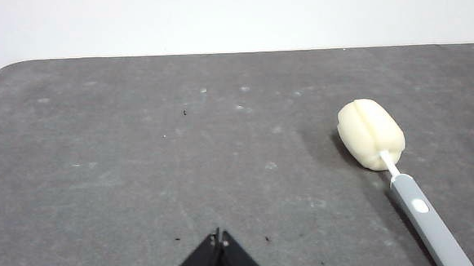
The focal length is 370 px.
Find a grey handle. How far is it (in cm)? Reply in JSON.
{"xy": [454, 265], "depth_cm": 25.1}
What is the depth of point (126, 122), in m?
0.473
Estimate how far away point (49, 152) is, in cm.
41.2
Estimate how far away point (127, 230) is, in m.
0.304
